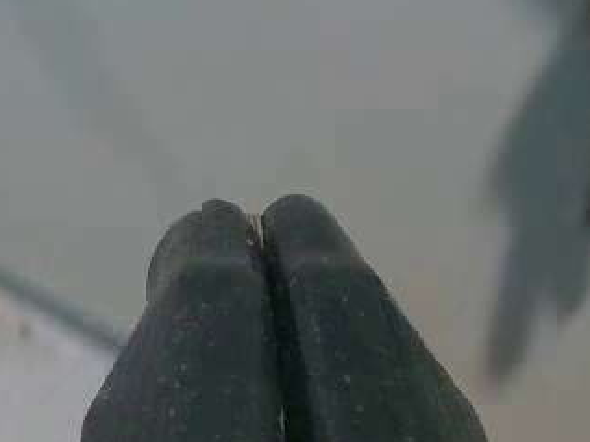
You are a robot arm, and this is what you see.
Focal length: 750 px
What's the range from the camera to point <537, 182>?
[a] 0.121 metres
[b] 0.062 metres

[a] 0.121 metres

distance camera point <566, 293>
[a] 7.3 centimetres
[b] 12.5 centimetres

[b] 12.5 centimetres

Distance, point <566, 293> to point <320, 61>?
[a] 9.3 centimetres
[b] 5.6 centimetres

[b] 5.6 centimetres

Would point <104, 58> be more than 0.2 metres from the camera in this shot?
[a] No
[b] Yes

[a] No

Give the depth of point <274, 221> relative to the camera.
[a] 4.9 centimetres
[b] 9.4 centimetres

[b] 9.4 centimetres

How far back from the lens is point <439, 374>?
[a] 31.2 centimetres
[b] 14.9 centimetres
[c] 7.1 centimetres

[c] 7.1 centimetres

